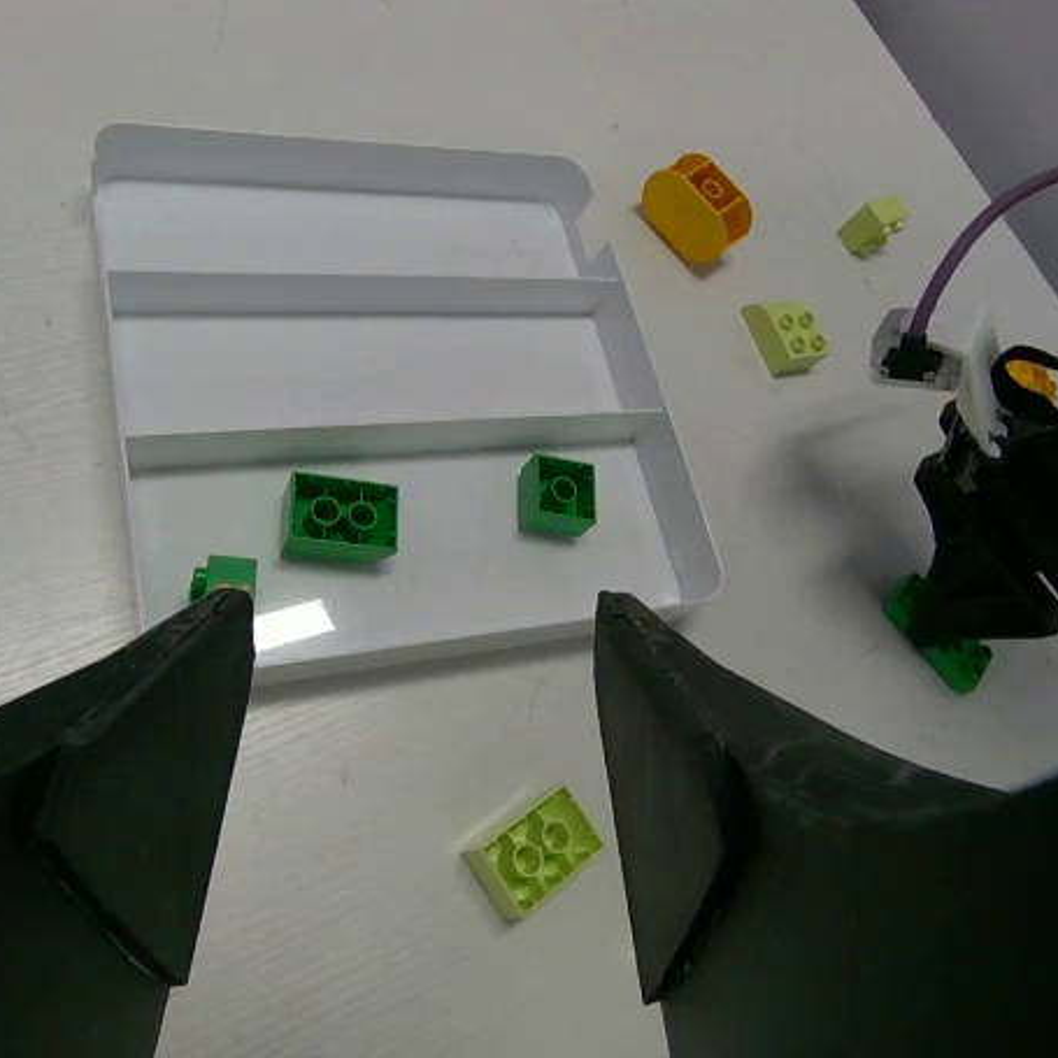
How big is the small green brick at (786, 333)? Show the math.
Physical span ≈ 4.5 cm
Edge pixels: (771, 304), (805, 370)
Span in pixels = √((805 - 771)² + (370 - 304)²) = 74 px
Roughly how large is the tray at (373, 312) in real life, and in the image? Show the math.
Physical span ≈ 26.6 cm
Edge pixels: (117, 412), (644, 352)
Span in pixels = √((644 - 117)² + (412 - 352)²) = 530 px
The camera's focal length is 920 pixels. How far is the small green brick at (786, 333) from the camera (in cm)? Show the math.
Depth = focal length · physical span / span in pixels = 920 · 4.5 / 74 = 55.9 cm
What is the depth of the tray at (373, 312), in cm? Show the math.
Depth = focal length · physical span / span in pixels = 920 · 26.6 / 530 = 46.2 cm
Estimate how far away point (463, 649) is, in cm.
40.8
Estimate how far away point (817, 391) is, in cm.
55.8
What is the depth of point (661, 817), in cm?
10.0
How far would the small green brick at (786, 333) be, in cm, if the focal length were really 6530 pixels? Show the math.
Depth = focal length · physical span / span in pixels = 6530 · 4.5 / 74 = 397.1 cm
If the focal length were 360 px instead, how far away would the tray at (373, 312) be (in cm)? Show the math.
Depth = focal length · physical span / span in pixels = 360 · 26.6 / 530 = 18.1 cm
